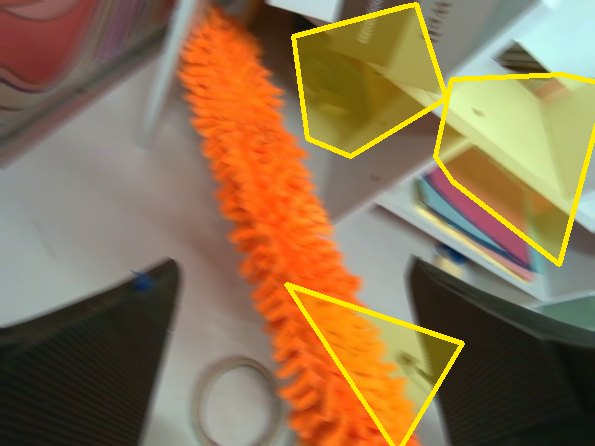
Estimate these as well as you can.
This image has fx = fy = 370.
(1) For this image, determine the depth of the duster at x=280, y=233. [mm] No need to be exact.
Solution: 291
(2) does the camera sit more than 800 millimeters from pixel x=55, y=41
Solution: no
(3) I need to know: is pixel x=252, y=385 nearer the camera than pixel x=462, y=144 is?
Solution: no
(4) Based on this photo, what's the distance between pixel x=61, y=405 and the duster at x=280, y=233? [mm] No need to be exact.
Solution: 221
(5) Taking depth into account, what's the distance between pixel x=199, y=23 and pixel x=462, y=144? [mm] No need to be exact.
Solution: 250
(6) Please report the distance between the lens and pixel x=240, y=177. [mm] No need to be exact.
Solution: 301
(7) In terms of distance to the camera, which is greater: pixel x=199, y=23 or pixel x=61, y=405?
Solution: pixel x=199, y=23
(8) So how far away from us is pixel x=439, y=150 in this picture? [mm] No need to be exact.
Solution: 333
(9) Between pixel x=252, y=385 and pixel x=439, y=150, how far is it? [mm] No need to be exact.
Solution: 293
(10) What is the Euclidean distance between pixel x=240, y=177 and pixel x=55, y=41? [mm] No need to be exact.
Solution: 278
